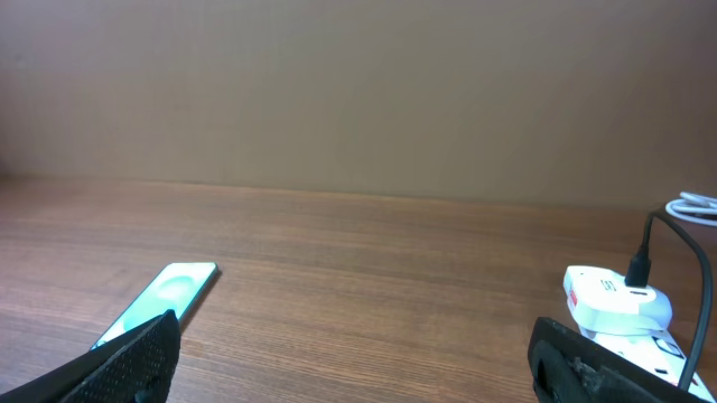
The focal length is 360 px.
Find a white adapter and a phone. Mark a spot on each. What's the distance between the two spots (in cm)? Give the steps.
White adapter: pixel (618, 309), depth ≈ 29.0 cm
Phone: pixel (177, 287), depth ≈ 41.3 cm
Gap across the image ≈ 41.6 cm
Depth gap = 41.3 − 29.0 = 12.3 cm
Distance = √(gap across the image² + depth gap²) = √(41.6² + 12.3²) = 43.4 cm
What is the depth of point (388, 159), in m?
0.616
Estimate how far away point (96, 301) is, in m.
0.407
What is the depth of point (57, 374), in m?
0.062
